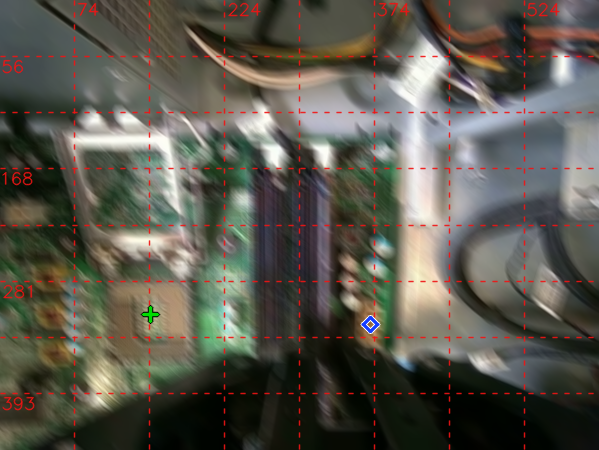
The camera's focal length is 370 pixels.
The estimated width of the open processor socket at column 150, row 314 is 1.6 inches.
